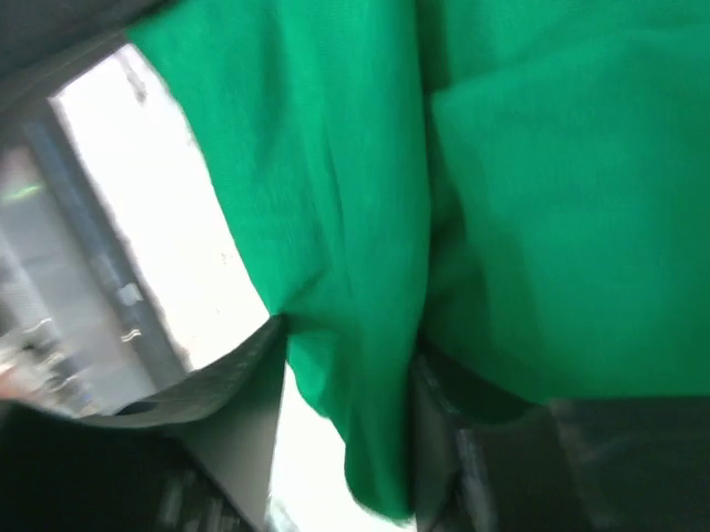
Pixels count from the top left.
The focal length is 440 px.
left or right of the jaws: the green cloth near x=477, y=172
I'm going with right.
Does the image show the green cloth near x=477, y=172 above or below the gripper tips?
In the image, the green cloth near x=477, y=172 is above the gripper tips.
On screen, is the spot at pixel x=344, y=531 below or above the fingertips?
The spot at pixel x=344, y=531 appears below the fingertips in the image.
